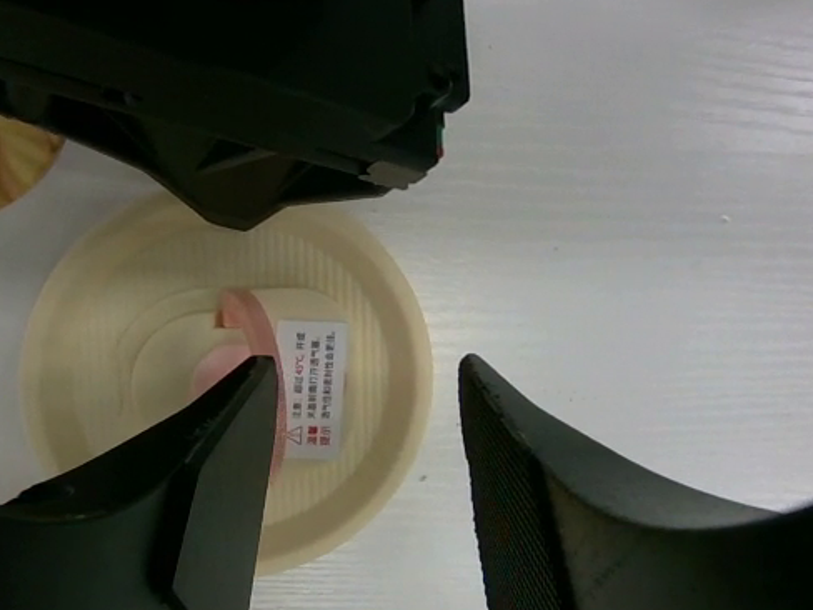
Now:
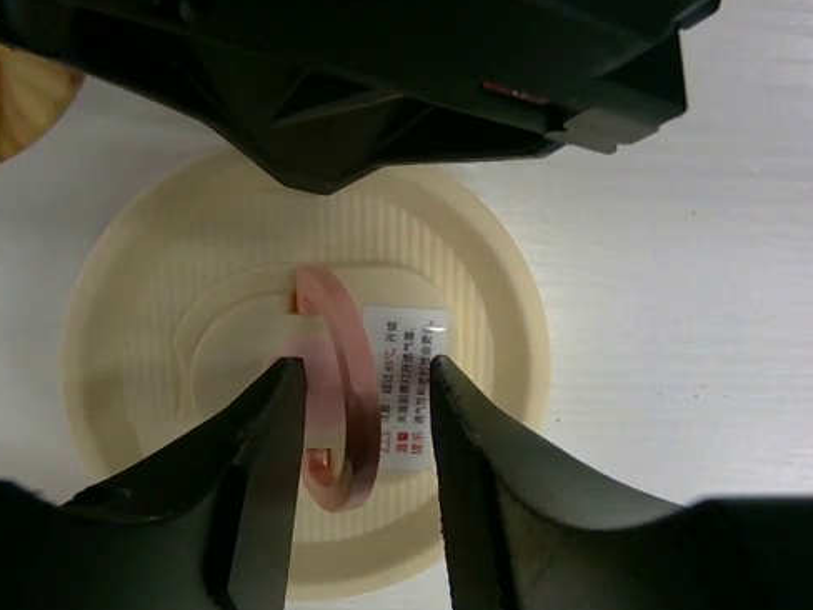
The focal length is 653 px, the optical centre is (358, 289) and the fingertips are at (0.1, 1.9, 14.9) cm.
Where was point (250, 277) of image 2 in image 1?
[183, 298]
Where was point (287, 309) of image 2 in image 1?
[213, 324]
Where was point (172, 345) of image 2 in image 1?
[117, 358]
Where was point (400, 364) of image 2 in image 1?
[308, 368]
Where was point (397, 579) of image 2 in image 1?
[308, 558]
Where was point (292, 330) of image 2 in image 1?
[217, 342]
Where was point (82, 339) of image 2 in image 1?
[43, 353]
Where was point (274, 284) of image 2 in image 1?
[202, 304]
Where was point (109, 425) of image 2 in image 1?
[61, 429]
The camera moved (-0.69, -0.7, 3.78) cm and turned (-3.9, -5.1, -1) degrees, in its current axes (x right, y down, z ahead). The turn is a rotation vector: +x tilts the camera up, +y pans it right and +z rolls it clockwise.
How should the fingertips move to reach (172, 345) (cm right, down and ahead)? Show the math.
Same point in image 1: (117, 358)
Lens distortion: small
Corrected for the turn = (117, 358) rotated by (3.9, 5.1, 1) degrees = (181, 308)
Disparity in y = 308 - 345 = -37 px
Pixels from centre = 308 - 289 = 19 px
Depth = (focal length * move down - pixels from centre * move ahead) / disparity = (653 * (-0.7) - 19 * 3.78) / (-37) = (-457.1 - 71.82) / (-37) = -528.92 / (-37) = 14.3 cm
Right of the camera = (x - centre x) * depth / focal length = (172 - 358) * 14.3 / 653 = -4.1 cm
Down from the camera = (y - centre y) * depth / focal length = (345 - 289) * 14.3 / 653 = 1.2 cm
Offset = (right, down, depth) - fingertips = (-4.1, 1.2, 14.3) - (0.1, 1.9, 14.9) = (-4.2, -0.7, -0.6) cm
Is that point where the fingertips would close? maybe
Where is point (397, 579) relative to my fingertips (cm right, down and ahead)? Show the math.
Same point in image 1: (308, 558)
Lens distortion: small
Corrected for the turn = (308, 558) rotated by (3.9, 5.1, 1) degrees = (363, 506)
Disparity in y = 506 - 579 = -73 px
Pixels from centre = 506 - 289 = 217 px
Depth = (focal length * move down - pixels from centre * move ahead) / disparity = (653 * (-0.7) - 217 * 3.78) / (-73) = (-457.1 - 820.26) / (-73) = -1277.36 / (-73) = 17.5 cm
Right of the camera = (x - centre x) * depth / focal length = (397 - 358) * 17.5 / 653 = 1.0 cm
Down from the camera = (y - centre y) * depth / focal length = (579 - 289) * 17.5 / 653 = 7.8 cm
Offset = (right, down, depth) - fingertips = (1.0, 7.8, 17.5) - (0.1, 1.9, 14.9) = (0.9, 5.9, 2.6) cm
Is that point where the fingertips would close? no
